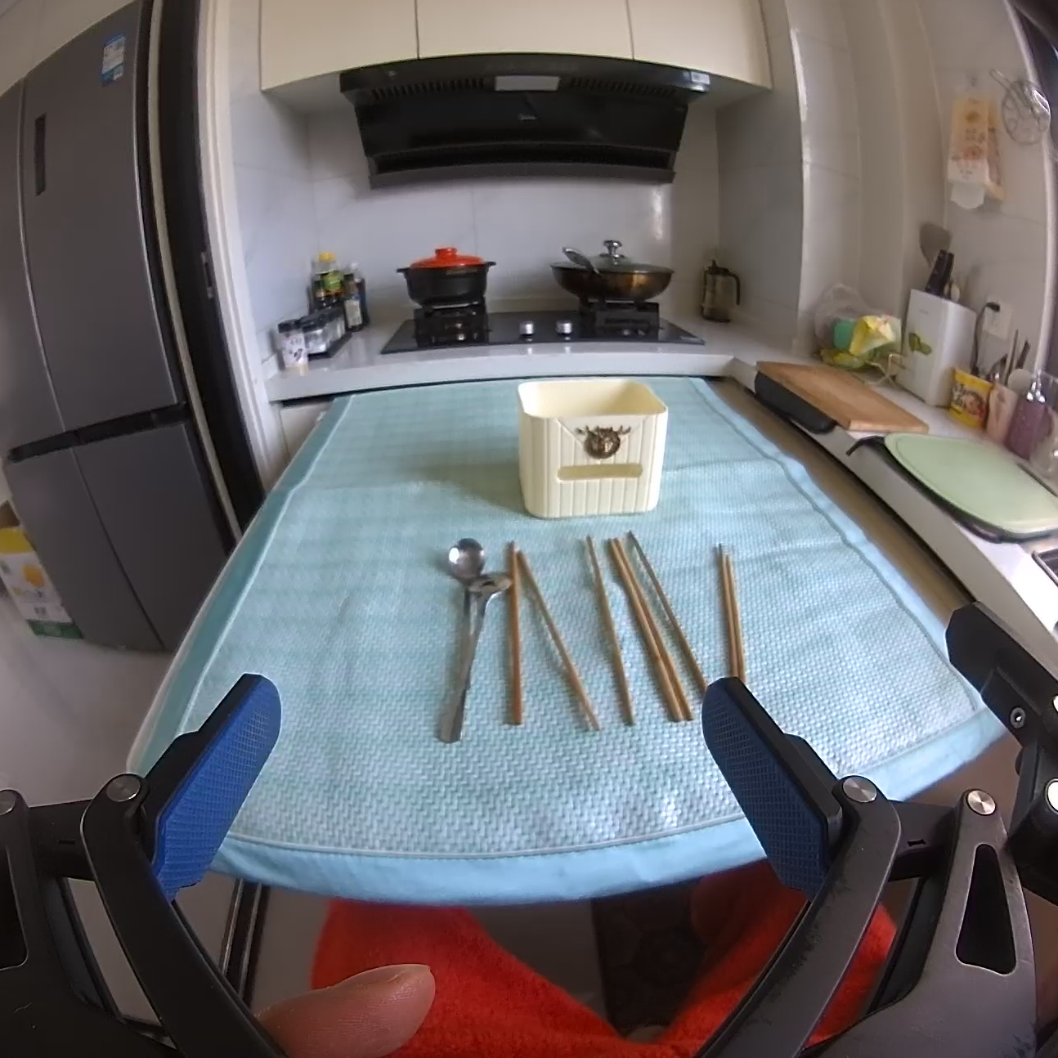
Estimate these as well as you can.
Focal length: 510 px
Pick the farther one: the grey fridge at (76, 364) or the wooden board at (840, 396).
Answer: The grey fridge is the farther one.
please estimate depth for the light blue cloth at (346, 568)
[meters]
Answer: Somewhere near 0.53 meters.
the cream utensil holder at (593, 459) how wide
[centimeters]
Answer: Close to 16 centimeters.
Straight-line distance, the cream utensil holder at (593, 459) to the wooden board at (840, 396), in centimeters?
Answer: approx 55 centimeters
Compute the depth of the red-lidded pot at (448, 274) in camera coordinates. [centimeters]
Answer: It's roughly 109 centimeters from the lens.
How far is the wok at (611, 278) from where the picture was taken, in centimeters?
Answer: Looks like 105 centimeters.
